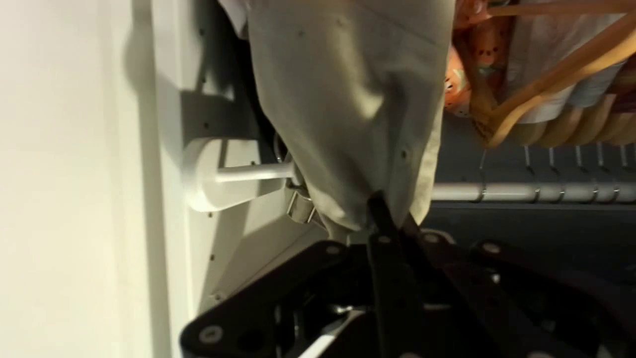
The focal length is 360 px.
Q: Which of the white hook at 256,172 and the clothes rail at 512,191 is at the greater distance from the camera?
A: The clothes rail
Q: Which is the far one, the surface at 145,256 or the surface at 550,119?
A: The surface at 550,119
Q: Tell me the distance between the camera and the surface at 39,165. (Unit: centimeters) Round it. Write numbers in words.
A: Eighteen centimetres
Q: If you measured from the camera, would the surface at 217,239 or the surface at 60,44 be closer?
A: The surface at 60,44
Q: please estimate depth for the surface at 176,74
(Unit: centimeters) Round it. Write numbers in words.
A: Twenty-two centimetres
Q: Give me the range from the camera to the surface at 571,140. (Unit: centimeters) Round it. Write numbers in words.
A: Forty-five centimetres
